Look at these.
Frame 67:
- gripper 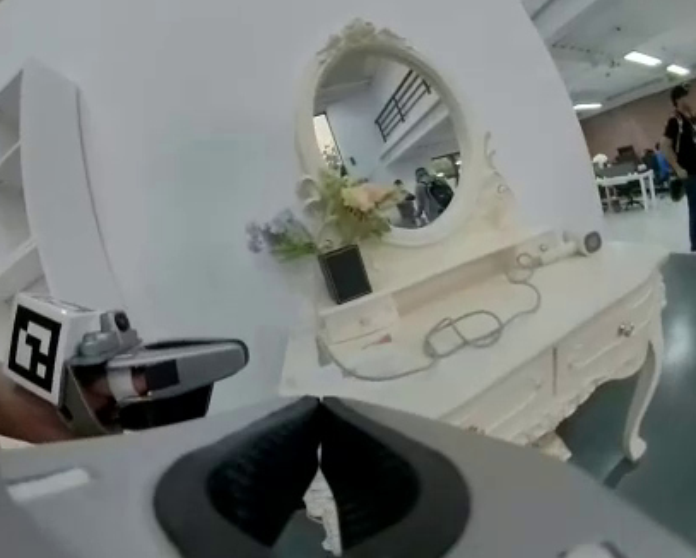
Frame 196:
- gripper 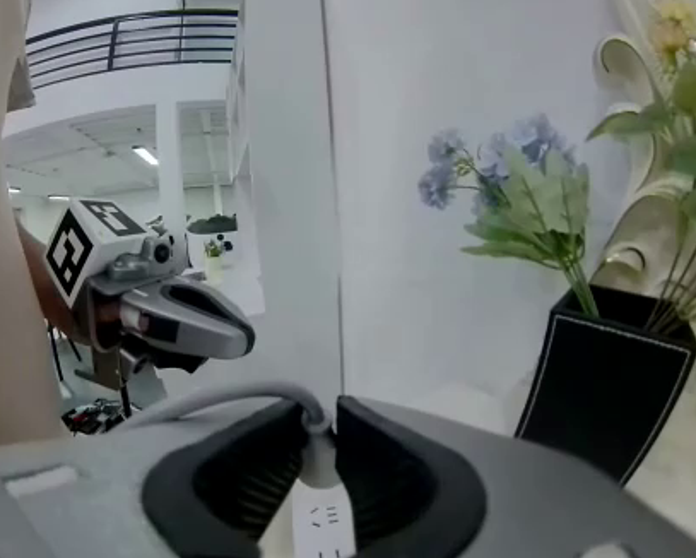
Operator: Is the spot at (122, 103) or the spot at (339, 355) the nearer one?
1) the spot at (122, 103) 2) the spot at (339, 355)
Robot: 2)
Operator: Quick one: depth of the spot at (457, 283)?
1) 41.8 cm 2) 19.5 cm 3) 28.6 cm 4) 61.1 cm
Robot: 1)
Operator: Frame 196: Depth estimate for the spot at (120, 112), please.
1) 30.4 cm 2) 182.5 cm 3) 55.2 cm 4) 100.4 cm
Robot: 2)
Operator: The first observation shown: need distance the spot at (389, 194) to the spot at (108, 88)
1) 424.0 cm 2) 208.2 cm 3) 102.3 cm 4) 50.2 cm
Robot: 3)
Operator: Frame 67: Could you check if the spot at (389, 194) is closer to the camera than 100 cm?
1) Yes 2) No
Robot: 1)
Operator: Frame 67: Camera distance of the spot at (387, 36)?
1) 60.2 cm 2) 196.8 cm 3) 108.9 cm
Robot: 1)
